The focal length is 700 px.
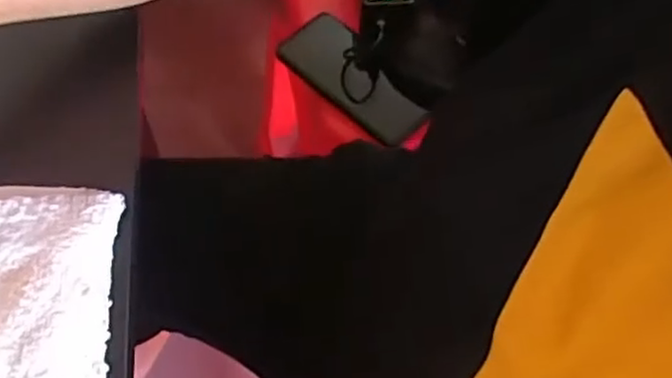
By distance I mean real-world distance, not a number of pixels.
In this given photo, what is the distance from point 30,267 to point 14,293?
0.041 feet

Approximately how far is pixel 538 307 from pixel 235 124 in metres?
1.054

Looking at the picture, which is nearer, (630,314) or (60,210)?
(630,314)

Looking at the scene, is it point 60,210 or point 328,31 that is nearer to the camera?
point 60,210

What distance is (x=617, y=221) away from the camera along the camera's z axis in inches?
9.43

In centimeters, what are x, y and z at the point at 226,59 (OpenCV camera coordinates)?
(-18.7, -21.9, 118.5)

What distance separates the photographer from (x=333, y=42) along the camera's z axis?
71.9 centimetres

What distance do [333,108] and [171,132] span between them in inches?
23.55

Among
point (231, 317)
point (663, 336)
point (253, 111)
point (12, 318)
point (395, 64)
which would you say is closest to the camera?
point (663, 336)

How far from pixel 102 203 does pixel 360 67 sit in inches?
18.57

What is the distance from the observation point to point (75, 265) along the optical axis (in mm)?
294

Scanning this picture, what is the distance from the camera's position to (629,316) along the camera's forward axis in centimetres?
23.2

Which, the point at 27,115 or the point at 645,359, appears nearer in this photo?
the point at 645,359

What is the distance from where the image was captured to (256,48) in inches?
46.99

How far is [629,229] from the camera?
23.6 cm

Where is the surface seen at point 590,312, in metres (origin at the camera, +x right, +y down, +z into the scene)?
(0.086, 0.042, 0.243)

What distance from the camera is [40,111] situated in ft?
2.269

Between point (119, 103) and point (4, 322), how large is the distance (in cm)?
48.1

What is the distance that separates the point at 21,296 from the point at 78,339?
0.030 meters

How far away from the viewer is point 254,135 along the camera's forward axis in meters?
1.297

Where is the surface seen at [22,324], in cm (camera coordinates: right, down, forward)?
(-12.7, 5.5, 27.9)

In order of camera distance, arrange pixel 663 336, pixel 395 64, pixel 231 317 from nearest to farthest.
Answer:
1. pixel 663 336
2. pixel 231 317
3. pixel 395 64

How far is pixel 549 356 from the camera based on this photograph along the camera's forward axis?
0.251m
